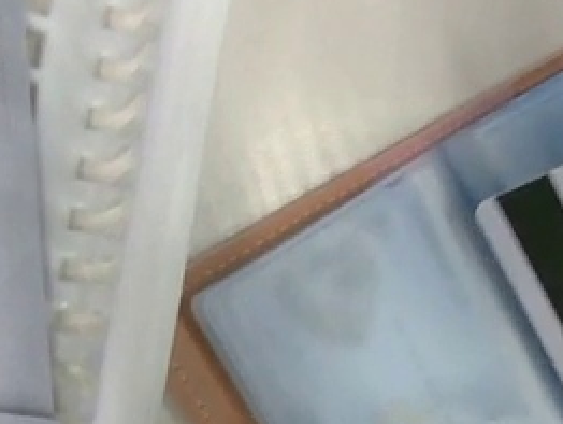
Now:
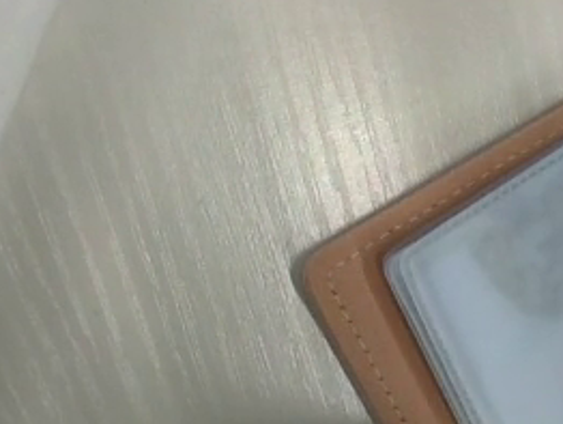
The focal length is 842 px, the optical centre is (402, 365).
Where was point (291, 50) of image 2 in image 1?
[161, 119]
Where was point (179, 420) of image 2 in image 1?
[79, 420]
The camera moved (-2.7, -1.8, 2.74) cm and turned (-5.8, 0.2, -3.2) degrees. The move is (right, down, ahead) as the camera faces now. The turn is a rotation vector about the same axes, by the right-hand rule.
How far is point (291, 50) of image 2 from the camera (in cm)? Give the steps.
Same point in image 1: (161, 119)
Lens distortion: small
Corrected for the turn = (161, 119) rotated by (5.8, -0.2, 3.2) degrees = (166, 9)
Disparity in x = 166 - 291 = -125 px
Pixels from centre = 166 - 402 = -236 px
Depth = (focal length * move right - pixels from centre * move ahead) / disparity = (842 * (-2.7) - (-236) * 2.74) / (-125) = (-2273.4 - (-646.64)) / (-125) = -1626.76 / (-125) = 13.0 cm
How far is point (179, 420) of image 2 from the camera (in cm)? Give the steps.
Same point in image 1: (79, 420)
Lens distortion: small
Corrected for the turn = (79, 420) rotated by (5.8, -0.2, 3.2) degrees = (76, 317)
Disparity in x = 76 - 179 = -103 px
Pixels from centre = 76 - 402 = -326 px
Depth = (focal length * move right - pixels from centre * move ahead) / disparity = (842 * (-2.7) - (-326) * 2.74) / (-103) = (-2273.4 - (-893.24)) / (-103) = -1380.16 / (-103) = 13.4 cm
